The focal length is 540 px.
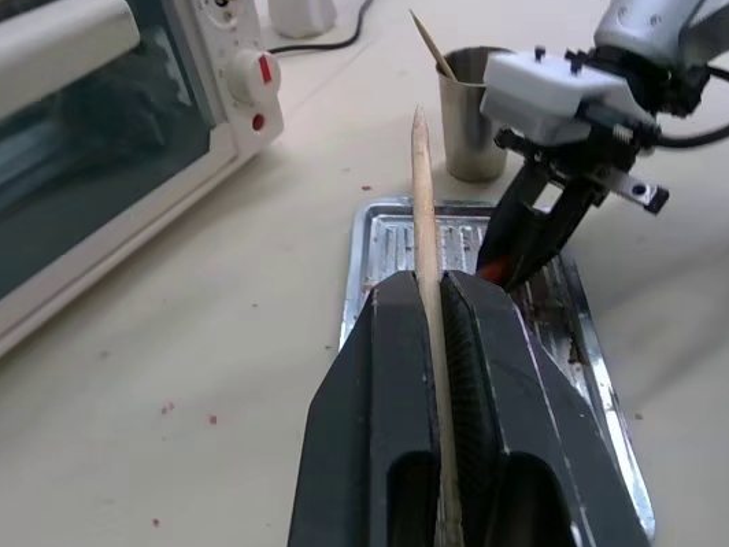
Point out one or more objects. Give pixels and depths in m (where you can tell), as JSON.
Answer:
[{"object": "cup", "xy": [476, 111]}, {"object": "skewer", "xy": [424, 261], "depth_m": 0.104}]

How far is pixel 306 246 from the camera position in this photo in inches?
15.00

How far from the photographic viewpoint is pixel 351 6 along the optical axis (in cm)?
70.3

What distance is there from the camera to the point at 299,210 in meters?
0.407

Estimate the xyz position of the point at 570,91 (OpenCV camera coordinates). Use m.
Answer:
(0.089, -0.079, 0.227)

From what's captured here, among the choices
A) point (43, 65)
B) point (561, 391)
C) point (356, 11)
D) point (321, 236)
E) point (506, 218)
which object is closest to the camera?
point (561, 391)

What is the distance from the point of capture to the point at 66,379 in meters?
0.317

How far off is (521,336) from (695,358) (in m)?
0.267

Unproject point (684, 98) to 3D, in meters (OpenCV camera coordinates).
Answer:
(0.170, -0.094, 0.276)

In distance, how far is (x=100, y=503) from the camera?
0.267 m

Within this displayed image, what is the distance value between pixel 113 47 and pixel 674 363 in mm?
331

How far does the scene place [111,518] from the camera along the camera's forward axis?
26.1cm

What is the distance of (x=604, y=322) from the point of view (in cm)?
30.6

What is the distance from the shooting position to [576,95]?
22.8 cm

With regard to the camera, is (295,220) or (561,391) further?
(295,220)

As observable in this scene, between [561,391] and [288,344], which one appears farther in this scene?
[288,344]

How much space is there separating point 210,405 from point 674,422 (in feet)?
0.789
